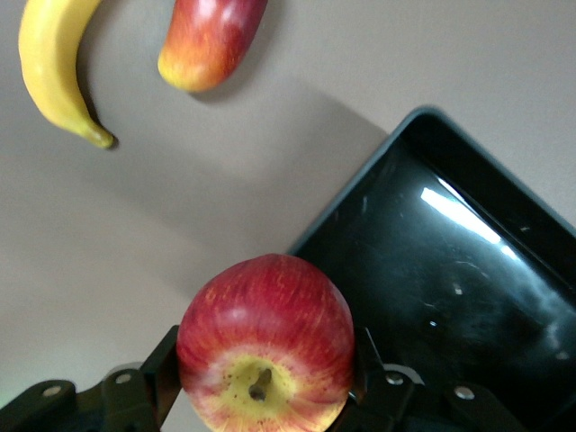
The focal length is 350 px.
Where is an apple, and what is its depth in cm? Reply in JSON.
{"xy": [266, 342], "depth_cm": 12.0}
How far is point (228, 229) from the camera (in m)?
0.355
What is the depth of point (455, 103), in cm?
30.7
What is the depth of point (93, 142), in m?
0.337
